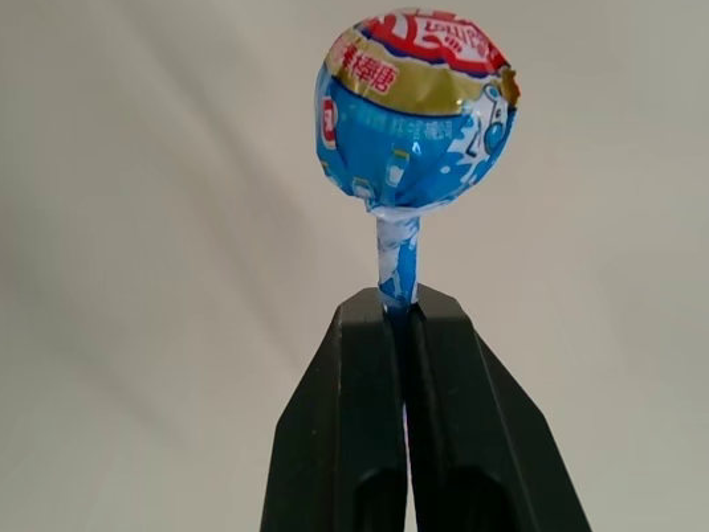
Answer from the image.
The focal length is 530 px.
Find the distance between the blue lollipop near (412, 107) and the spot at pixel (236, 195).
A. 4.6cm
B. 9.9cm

B

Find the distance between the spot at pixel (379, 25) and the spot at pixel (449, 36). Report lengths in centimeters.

1.1cm

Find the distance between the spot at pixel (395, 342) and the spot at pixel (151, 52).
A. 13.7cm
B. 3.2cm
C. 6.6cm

A

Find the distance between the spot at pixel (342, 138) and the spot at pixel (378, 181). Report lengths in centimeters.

0.9cm

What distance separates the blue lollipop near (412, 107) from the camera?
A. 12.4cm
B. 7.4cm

B

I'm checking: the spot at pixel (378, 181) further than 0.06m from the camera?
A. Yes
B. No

A

